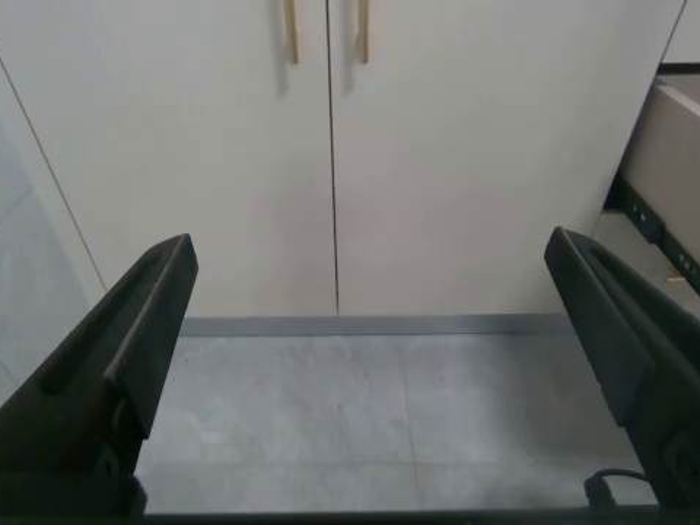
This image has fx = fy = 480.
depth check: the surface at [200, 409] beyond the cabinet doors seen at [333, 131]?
yes
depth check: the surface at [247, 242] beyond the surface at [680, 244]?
yes
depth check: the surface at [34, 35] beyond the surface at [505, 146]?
no
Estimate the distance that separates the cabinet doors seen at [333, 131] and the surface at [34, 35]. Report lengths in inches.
around 15.2 in
